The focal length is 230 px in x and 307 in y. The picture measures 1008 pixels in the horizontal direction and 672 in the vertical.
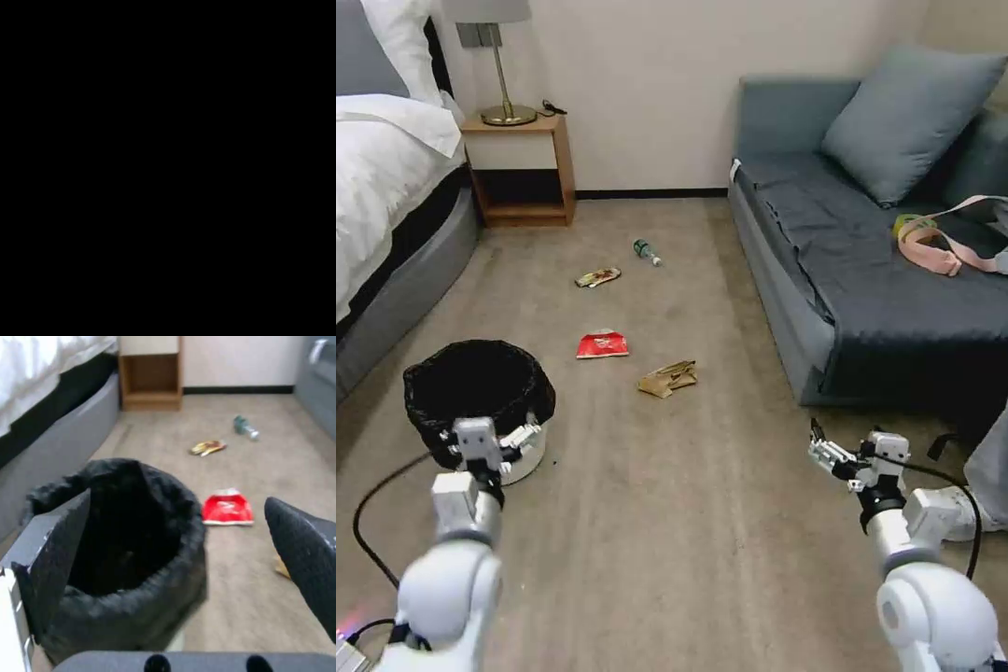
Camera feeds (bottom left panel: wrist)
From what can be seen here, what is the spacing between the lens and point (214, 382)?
1733 millimetres

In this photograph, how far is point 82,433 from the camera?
1.03 m

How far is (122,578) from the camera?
511 mm

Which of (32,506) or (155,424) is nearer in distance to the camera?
(32,506)

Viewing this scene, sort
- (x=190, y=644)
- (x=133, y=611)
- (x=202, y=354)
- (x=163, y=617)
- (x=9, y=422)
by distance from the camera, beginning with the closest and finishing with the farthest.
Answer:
(x=133, y=611) < (x=163, y=617) < (x=190, y=644) < (x=9, y=422) < (x=202, y=354)

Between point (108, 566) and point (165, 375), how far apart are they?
1416 mm

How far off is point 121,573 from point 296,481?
2.524ft

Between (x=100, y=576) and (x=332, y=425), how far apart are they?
48.73 inches

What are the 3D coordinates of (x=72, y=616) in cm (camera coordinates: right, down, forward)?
(-10.5, 9.3, 24.4)

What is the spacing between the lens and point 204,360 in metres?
1.67

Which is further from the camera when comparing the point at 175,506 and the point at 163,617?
the point at 175,506

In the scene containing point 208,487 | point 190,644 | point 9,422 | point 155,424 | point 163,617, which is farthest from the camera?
point 155,424

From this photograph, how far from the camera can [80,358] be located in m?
0.98

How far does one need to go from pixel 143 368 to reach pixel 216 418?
24.69 inches

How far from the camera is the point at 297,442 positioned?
1.16 metres

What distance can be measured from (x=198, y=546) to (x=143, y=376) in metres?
1.57

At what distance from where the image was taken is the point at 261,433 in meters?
1.24

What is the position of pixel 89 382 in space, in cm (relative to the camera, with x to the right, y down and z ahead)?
(-40.0, -46.3, 112.7)

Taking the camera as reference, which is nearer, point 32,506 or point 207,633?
point 32,506

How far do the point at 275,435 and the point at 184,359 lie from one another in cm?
83.4

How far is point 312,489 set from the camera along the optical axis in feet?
2.90

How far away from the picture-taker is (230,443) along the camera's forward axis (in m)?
1.18

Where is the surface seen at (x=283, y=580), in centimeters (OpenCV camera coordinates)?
(30.6, 15.1, 60.9)
